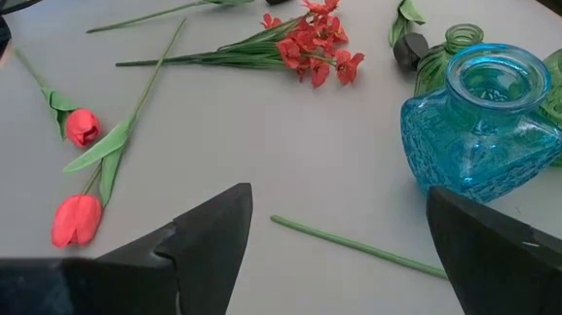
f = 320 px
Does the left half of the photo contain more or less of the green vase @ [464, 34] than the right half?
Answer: less
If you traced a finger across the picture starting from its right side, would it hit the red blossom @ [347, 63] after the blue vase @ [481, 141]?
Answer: yes
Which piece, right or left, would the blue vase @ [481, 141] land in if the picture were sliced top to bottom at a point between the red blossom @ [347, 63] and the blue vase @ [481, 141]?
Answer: right
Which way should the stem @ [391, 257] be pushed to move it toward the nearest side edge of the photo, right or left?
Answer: right
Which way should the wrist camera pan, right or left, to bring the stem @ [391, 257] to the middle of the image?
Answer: right
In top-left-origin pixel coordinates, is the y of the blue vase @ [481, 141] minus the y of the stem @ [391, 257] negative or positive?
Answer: negative
